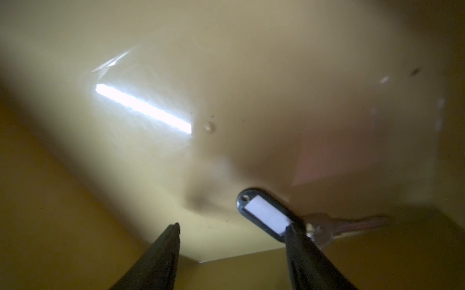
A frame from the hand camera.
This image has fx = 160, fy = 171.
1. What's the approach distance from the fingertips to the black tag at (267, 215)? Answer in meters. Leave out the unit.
0.008
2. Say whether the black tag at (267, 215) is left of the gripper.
No
